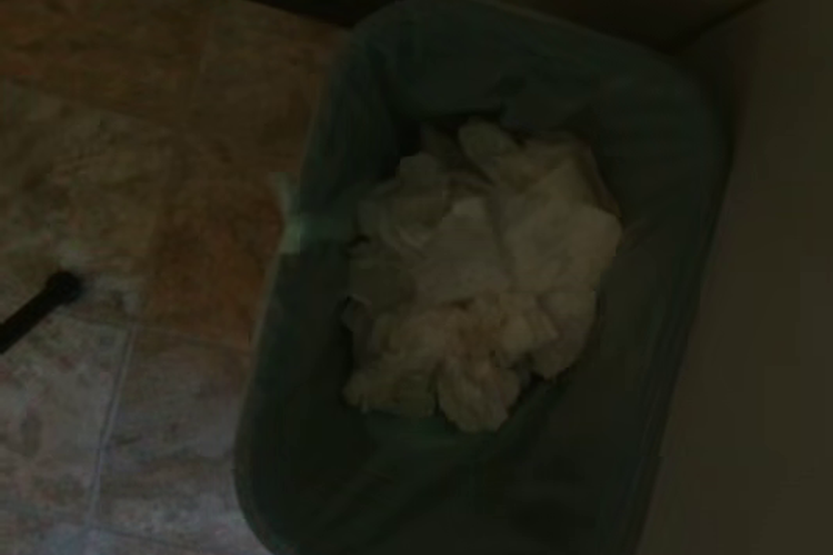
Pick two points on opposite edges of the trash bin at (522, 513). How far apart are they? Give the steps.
Real size ≈ 27.0 cm
Edge pixels: (279, 260), (680, 355)
Size in pixels = √((680 − 279)² + (355 − 260)²) = 412 px
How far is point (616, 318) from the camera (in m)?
0.724
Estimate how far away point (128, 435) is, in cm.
95.9
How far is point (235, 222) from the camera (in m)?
0.963
